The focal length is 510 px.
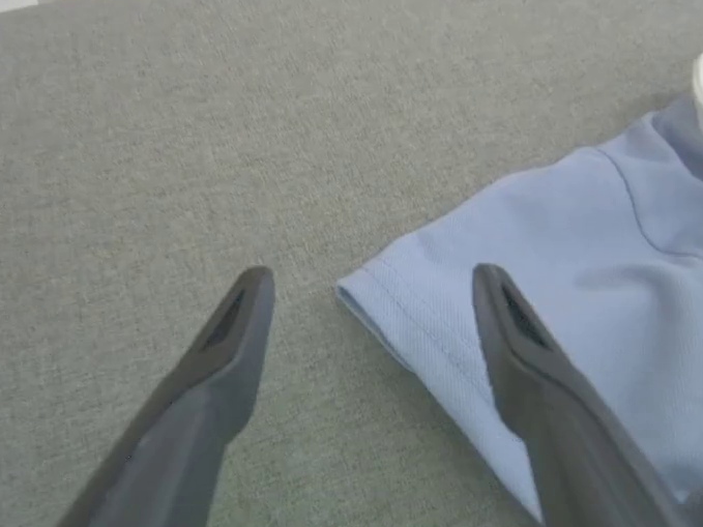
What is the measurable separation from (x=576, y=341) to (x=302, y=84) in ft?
0.513

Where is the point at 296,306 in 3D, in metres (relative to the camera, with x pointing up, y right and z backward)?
(-0.015, -0.019, -0.176)

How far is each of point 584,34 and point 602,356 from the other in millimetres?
186

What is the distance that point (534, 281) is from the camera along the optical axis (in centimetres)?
17.2

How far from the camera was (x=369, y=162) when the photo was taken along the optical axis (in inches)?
8.17

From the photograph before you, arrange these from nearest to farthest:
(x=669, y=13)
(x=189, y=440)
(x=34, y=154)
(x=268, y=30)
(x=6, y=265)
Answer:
(x=189, y=440) < (x=6, y=265) < (x=34, y=154) < (x=268, y=30) < (x=669, y=13)

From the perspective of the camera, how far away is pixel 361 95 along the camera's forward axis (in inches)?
8.87

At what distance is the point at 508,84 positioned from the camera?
0.235 meters

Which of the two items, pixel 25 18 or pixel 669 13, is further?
pixel 669 13

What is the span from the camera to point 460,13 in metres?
0.262

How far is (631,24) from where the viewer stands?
0.877 feet

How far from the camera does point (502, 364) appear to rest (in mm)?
84

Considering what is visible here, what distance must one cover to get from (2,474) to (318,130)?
162 millimetres

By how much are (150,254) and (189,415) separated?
118 millimetres

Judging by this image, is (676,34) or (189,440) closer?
(189,440)

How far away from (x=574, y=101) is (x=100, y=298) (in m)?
0.216

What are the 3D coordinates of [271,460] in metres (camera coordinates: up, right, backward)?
(-0.059, -0.024, -0.154)

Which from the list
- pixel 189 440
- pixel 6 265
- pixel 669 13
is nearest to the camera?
pixel 189 440

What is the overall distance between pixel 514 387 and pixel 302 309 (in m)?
0.103

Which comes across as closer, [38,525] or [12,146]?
[38,525]

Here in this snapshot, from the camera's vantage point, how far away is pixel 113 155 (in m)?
0.201

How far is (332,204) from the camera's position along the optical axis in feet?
0.645

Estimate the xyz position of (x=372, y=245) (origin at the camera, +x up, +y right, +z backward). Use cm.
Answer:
(0.7, 0.8, -18.9)
